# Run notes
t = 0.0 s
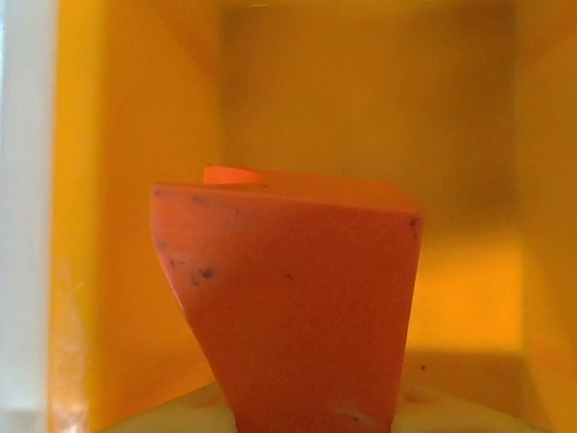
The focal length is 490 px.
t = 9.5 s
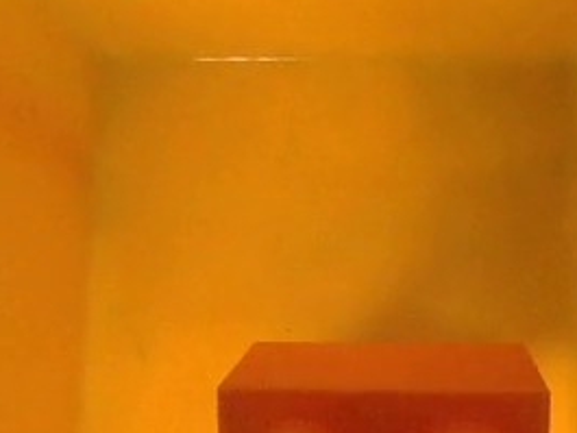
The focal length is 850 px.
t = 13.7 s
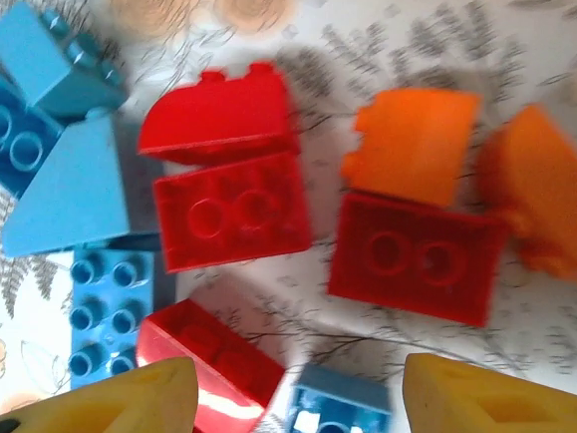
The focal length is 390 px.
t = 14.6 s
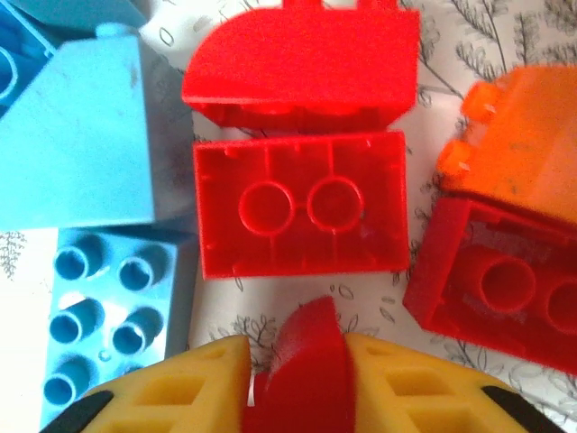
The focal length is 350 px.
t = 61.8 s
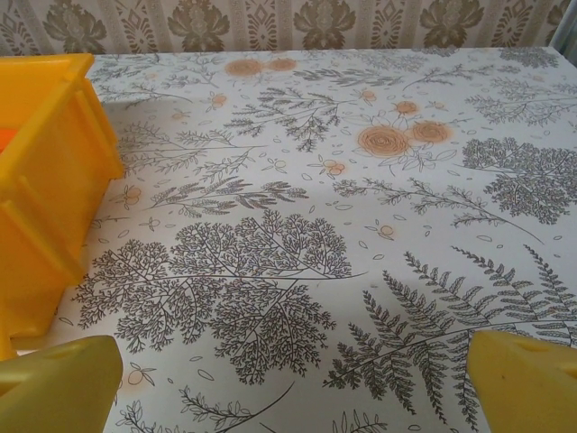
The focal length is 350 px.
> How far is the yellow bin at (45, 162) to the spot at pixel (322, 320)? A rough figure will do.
Somewhere around 162 millimetres.
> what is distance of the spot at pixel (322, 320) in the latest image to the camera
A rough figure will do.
The spot at pixel (322, 320) in the latest image sits about 182 millimetres away.
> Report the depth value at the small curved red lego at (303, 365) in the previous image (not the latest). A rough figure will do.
That's 75 millimetres.
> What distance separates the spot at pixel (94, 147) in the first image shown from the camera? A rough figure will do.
The spot at pixel (94, 147) in the first image shown sits about 88 millimetres away.
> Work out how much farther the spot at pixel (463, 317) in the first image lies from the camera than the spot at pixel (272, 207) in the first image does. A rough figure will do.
About 88 millimetres further away.
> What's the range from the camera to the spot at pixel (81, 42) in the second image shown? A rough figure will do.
I'd estimate 171 millimetres.
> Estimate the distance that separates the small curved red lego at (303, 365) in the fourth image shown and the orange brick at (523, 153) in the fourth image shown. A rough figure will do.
67 millimetres
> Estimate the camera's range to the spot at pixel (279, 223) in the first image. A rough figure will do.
Looks like 66 millimetres.
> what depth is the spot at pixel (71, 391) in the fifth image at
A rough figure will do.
The depth is 75 millimetres.
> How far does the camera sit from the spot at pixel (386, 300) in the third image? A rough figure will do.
117 millimetres or so.
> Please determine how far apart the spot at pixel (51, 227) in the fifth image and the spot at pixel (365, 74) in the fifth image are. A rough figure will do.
It comes to 306 millimetres.
